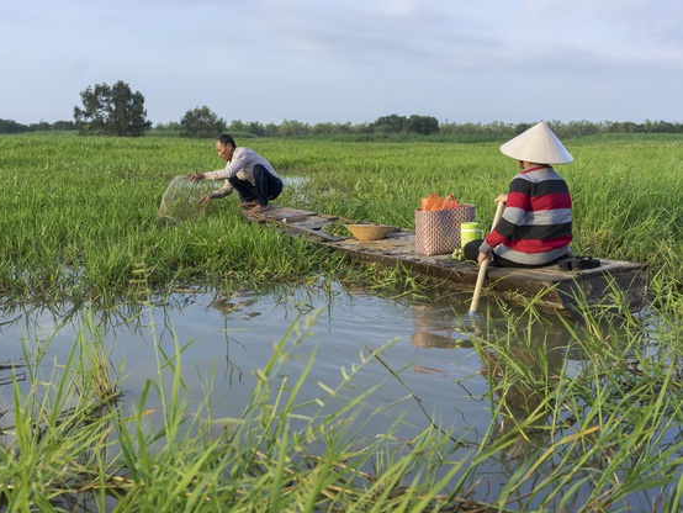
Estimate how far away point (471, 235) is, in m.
5.11
